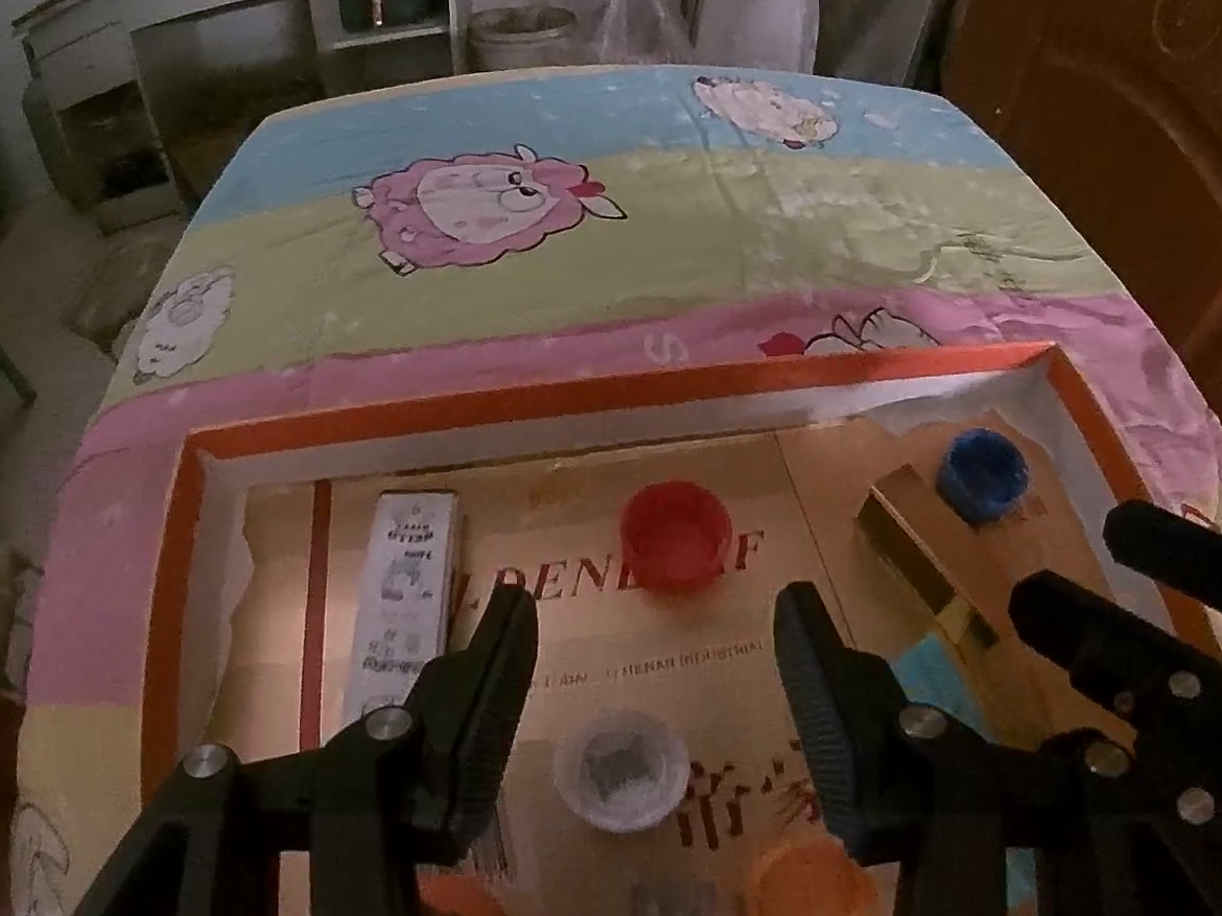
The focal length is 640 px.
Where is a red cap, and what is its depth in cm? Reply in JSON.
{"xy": [676, 535], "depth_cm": 17.6}
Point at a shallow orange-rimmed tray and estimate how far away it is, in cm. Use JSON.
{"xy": [564, 399], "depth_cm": 18.1}
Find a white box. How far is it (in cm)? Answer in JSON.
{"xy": [407, 592], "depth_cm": 15.4}
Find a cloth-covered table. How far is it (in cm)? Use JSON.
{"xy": [668, 206], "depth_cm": 29.2}
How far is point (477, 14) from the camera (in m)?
1.48
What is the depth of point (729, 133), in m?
0.35
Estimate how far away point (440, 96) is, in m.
0.37
